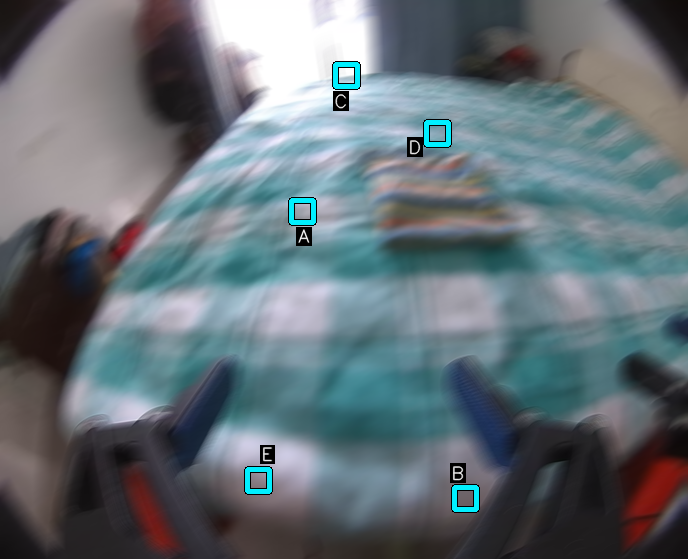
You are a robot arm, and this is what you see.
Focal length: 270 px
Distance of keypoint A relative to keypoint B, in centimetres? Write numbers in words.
Forty-one centimetres
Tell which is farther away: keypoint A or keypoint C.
Keypoint C
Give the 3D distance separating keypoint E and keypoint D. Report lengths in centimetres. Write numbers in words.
Seventy-five centimetres
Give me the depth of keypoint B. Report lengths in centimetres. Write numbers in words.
Fifteen centimetres
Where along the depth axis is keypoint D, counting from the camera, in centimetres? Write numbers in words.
Fifty-seven centimetres
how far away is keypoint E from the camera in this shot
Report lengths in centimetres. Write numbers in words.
Seventeen centimetres
